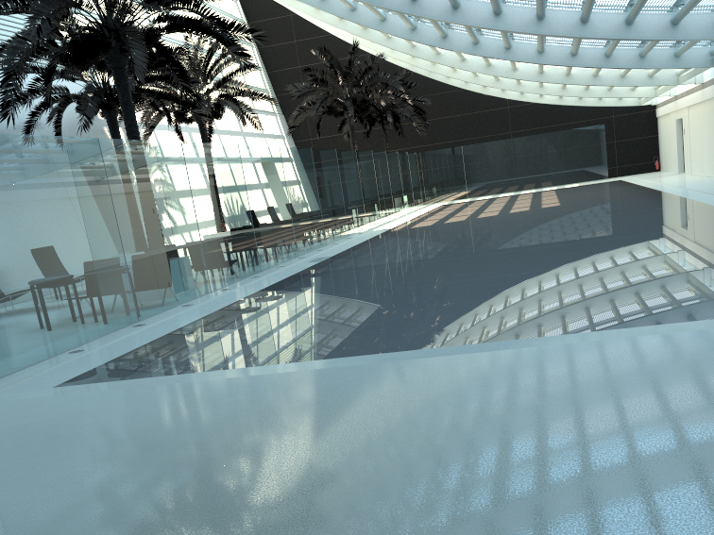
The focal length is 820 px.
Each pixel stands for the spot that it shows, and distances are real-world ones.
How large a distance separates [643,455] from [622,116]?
135 feet

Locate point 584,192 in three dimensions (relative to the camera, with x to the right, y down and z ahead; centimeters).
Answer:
(907, -297, 3341)

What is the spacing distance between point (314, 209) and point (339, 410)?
1721 centimetres

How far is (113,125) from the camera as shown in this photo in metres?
21.9

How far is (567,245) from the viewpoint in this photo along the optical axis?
47.7ft

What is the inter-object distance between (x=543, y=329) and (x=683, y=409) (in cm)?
306

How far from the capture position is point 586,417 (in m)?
4.69

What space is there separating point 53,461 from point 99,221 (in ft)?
22.4

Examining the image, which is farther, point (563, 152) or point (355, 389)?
point (563, 152)

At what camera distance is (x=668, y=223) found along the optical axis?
15.9 metres

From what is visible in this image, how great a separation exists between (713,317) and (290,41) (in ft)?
135

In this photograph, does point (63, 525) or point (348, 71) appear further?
point (348, 71)

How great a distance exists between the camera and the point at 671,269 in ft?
33.2

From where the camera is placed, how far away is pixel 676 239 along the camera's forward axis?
43.1 ft

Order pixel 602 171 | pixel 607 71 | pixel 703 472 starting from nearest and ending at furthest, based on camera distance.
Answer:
pixel 703 472 → pixel 607 71 → pixel 602 171

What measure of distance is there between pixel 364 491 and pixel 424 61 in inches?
1393

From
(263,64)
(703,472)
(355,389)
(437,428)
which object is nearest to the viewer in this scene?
(703,472)

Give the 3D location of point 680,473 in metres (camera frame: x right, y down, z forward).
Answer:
(1.50, 0.94, 3.66)

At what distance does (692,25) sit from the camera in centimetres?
1858

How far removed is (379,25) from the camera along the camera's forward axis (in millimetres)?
26035

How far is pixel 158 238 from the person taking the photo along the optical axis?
13.5 meters

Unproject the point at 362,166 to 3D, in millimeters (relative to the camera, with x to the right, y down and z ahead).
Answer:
(199, -3418, 29410)

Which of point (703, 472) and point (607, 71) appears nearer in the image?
point (703, 472)
